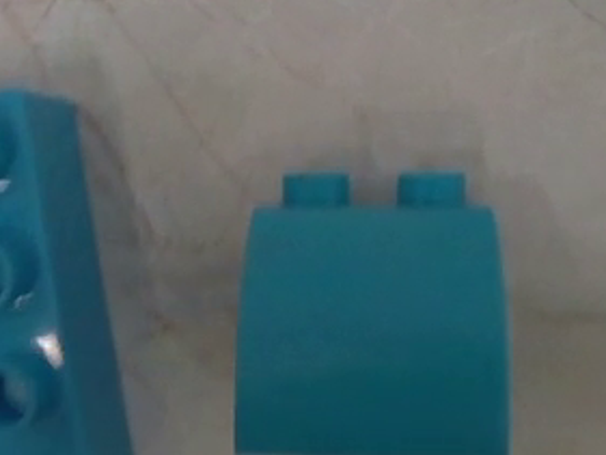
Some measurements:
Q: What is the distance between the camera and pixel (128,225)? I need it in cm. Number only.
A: 12.9
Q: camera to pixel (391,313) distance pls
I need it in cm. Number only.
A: 9.9
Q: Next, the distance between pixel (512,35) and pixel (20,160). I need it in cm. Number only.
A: 7.0
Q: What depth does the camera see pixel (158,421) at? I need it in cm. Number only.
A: 13.1
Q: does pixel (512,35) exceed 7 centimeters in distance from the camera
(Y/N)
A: Y
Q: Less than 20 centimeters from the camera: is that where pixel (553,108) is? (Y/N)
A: Y
